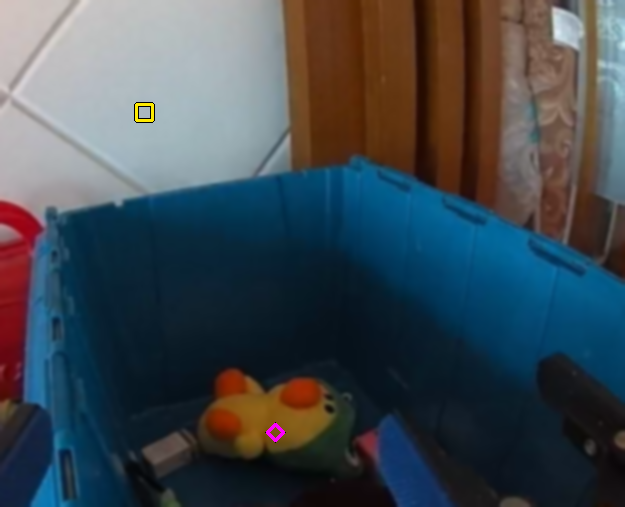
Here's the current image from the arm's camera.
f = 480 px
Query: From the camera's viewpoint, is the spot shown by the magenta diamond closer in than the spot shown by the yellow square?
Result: Yes
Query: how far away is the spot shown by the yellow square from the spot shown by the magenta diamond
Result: About 495 mm
